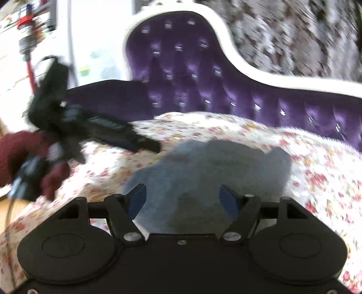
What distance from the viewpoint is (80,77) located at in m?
0.664

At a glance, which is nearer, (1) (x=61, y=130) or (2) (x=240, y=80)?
(1) (x=61, y=130)

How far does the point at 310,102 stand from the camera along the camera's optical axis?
0.395 m

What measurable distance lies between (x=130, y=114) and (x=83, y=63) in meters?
0.400

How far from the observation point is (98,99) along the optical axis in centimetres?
55.8

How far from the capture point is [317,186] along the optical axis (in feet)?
0.760

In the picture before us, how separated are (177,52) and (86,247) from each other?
695 millimetres

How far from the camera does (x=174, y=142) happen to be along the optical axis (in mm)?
429

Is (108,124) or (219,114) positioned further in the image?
(219,114)

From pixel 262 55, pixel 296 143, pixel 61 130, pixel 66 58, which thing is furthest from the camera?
pixel 66 58

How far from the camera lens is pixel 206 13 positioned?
525 mm

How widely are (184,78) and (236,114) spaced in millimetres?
249

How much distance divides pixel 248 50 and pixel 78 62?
0.757 m

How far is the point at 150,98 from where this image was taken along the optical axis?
2.230ft

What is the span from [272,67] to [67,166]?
63.2cm

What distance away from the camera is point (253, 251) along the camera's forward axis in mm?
46

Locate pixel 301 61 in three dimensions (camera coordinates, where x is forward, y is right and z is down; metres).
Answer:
(0.400, 0.391, -0.290)

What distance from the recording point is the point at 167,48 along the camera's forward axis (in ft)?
1.972

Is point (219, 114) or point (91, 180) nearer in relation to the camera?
point (91, 180)

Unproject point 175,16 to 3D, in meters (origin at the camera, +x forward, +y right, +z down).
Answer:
(0.559, -0.034, -0.564)

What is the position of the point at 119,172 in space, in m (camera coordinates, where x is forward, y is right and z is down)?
(0.336, -0.133, 0.050)

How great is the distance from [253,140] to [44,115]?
17.03 inches

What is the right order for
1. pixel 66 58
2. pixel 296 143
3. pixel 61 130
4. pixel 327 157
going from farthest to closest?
pixel 66 58 > pixel 296 143 > pixel 327 157 > pixel 61 130
